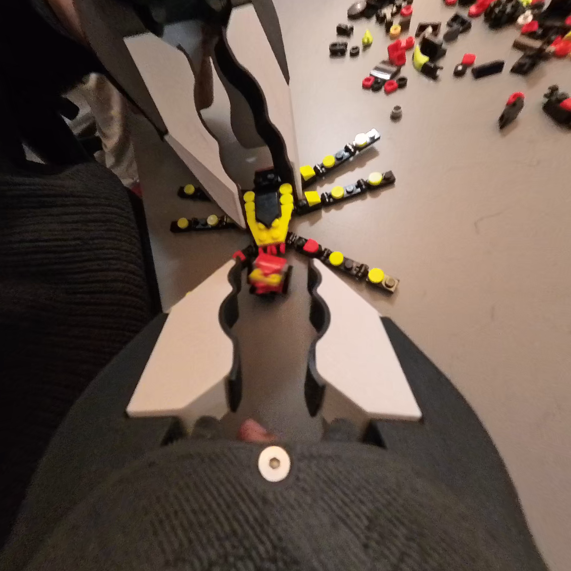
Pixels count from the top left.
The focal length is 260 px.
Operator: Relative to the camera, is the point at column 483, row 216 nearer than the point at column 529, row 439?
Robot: No.
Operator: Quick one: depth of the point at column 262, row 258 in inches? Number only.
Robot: 5.8
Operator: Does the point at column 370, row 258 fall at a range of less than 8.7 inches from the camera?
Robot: Yes.
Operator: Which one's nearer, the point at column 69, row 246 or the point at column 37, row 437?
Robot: point at column 37, row 437
